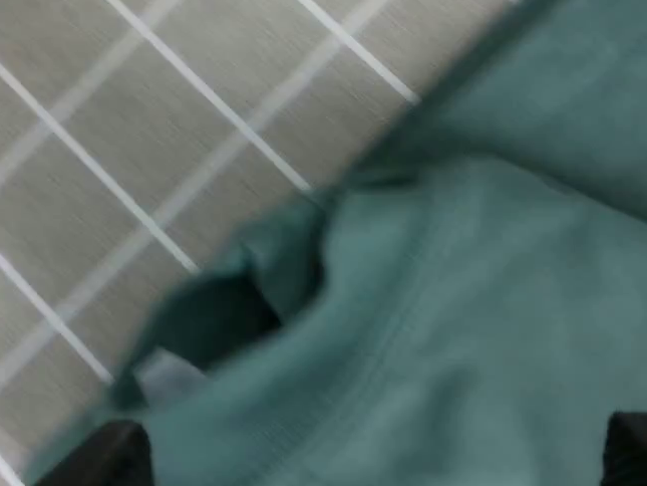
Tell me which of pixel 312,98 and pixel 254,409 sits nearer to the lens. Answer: Pixel 254,409.
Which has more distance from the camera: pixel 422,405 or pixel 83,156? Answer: Pixel 83,156.
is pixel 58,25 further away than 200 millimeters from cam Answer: Yes.
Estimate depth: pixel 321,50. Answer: 264 millimeters.
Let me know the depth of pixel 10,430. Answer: 267 millimeters.
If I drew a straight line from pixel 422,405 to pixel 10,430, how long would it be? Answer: 129 millimeters.
